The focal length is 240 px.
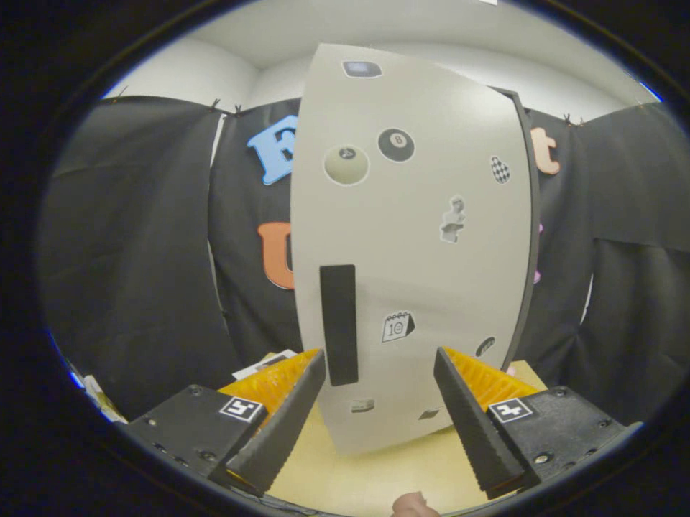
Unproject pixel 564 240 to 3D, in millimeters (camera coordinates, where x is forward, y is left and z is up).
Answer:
(696, -950, 106)

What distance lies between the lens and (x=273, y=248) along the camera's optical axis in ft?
2.939

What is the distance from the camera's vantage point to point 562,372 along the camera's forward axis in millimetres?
716

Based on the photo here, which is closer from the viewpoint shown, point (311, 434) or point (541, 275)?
point (311, 434)

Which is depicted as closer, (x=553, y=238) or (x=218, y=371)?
(x=553, y=238)

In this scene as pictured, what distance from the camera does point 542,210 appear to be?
71.2cm

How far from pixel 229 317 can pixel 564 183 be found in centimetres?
169.8

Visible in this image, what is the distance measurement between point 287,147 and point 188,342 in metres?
1.042

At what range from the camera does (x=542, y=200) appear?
705 millimetres

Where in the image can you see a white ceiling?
(378,25)

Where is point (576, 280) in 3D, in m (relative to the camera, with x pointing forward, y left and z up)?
(0.689, -1.057, -0.103)

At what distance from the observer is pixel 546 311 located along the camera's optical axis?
75.7cm

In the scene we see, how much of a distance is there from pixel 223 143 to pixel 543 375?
2191 mm

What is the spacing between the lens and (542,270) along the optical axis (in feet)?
2.455

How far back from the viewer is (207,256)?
0.932m

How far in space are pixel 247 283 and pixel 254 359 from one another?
0.439 metres

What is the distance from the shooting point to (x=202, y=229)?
35.96 inches

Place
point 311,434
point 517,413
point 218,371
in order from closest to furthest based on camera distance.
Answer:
point 517,413 → point 311,434 → point 218,371
